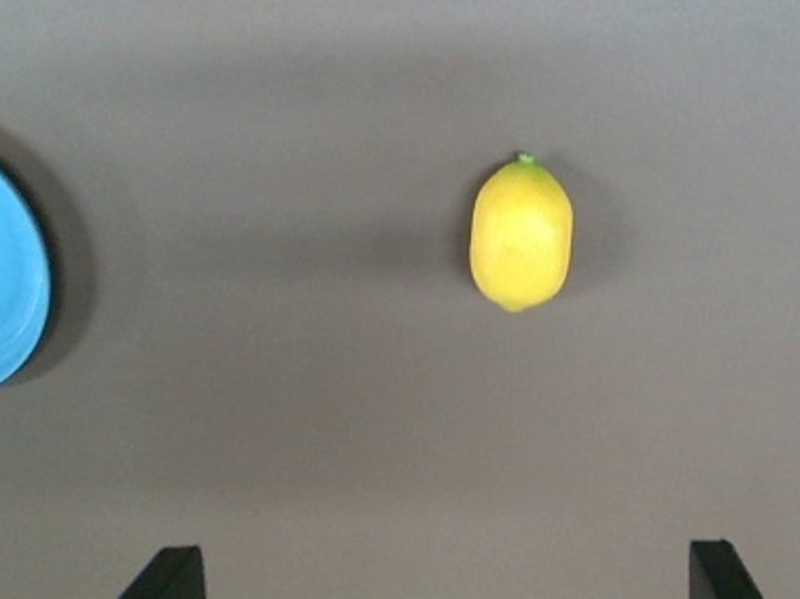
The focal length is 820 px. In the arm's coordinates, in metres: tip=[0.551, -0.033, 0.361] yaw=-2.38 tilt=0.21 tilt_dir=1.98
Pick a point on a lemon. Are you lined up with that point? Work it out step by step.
Lemon: pixel (525, 213)
Spot straight below the gripper: (519, 184)
Offset right in the image ≈ 0.004 m
Offset up in the image ≈ -0.013 m
Image right, in the arm's axes = (cos(yaw), sin(yaw)) = (cos(-2.38), sin(-2.38)) = (-0.724, -0.690)
Image up, in the arm's axes = (-sin(yaw), cos(yaw)) = (0.690, -0.724)
Move = offset right * image right + offset up * image up = 0.004 * (-0.724, -0.690) + (-0.013) * (0.690, -0.724) = (-0.012, 0.007) m
New position = tip + move = (0.551, -0.033) + (-0.012, 0.007) = (0.539, -0.026) m
Length of the move = sqrt((-0.012)^2 + 0.007^2) = 0.014 m
Lined up (within 0.02 m)? 0.014 < 0.02, so yes
